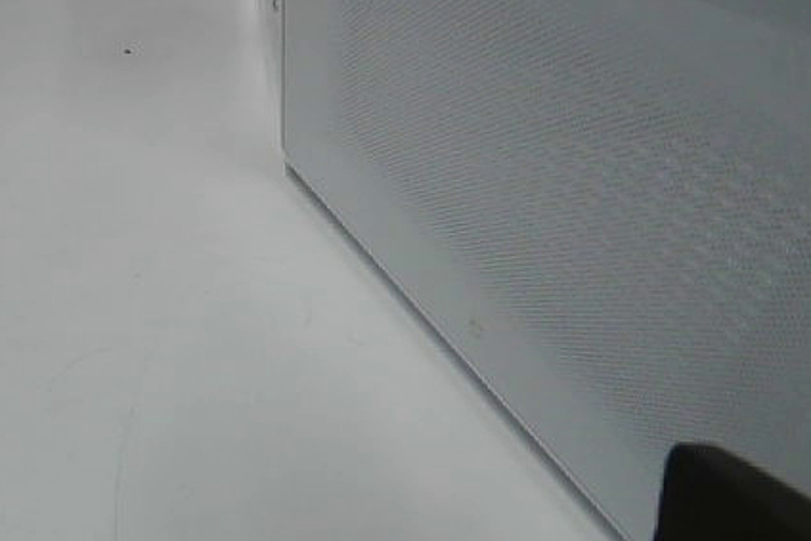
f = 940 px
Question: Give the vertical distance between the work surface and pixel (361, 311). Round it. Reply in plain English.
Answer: It's 0 cm up.

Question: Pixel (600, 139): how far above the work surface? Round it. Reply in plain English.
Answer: It's 16 cm up.

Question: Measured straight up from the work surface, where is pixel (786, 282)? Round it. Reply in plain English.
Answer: It's 16 cm up.

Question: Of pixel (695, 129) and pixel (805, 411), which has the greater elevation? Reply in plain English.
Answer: Pixel (695, 129) is higher.

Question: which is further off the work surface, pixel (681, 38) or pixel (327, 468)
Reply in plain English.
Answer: Pixel (681, 38) is higher.

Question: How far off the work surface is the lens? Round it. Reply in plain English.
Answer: The camera is at 36 cm.

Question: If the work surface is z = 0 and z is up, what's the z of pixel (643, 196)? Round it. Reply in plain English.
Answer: Its height is 15 cm.

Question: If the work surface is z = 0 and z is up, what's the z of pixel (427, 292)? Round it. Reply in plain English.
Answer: Its height is 2 cm.

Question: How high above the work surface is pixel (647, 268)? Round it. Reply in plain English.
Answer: Its height is 13 cm.

